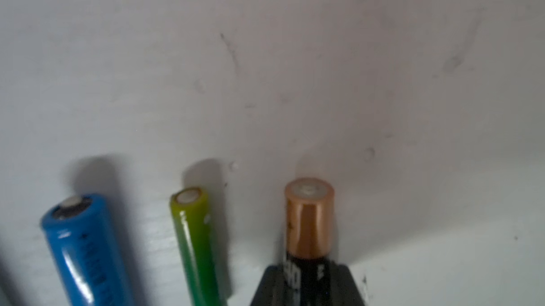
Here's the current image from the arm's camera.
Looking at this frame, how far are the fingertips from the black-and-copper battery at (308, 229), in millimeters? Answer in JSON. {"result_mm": 26}
